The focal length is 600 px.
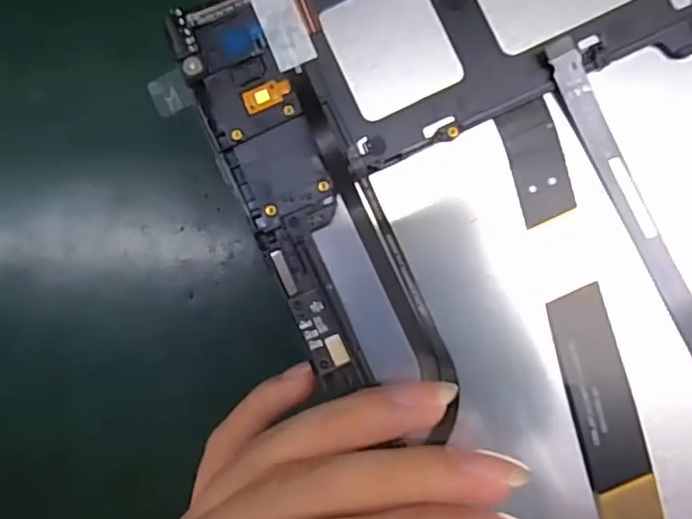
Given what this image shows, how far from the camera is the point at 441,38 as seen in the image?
0.507 ft

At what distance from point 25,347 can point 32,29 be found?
0.24 metres

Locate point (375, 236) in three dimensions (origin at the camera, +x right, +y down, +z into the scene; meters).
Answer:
(0.007, -0.006, 0.152)

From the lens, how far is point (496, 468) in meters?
0.12

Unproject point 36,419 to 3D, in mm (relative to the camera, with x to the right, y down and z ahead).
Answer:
(-153, 79, 282)

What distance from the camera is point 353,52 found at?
15.4 centimetres

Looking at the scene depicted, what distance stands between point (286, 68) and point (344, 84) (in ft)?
0.05

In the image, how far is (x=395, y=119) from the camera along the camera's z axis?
0.15 metres

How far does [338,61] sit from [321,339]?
0.232 ft

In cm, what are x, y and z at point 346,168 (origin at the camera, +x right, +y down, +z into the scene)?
(-0.1, -2.3, 15.0)

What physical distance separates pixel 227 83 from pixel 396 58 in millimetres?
44

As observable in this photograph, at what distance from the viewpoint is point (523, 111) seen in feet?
0.50

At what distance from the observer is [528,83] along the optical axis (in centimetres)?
15.3

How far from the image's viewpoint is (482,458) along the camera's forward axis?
0.415 feet

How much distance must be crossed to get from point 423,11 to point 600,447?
0.377 ft

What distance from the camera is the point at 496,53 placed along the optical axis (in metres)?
0.15

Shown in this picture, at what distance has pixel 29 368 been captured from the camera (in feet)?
0.92
